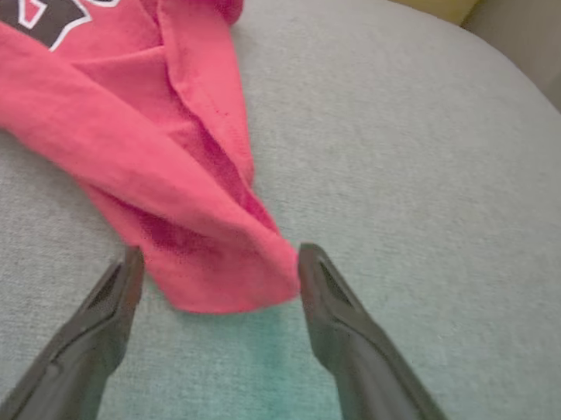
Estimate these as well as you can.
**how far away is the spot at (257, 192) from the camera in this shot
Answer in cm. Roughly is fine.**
Estimated at 18 centimeters.

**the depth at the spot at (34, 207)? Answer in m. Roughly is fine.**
It's about 0.13 meters away.

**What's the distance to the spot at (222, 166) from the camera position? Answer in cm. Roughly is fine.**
It's about 17 centimeters away.

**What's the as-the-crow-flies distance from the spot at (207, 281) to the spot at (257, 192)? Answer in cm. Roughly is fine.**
I'd say 5 centimeters.

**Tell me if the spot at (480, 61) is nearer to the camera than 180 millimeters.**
No

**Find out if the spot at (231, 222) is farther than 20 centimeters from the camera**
No

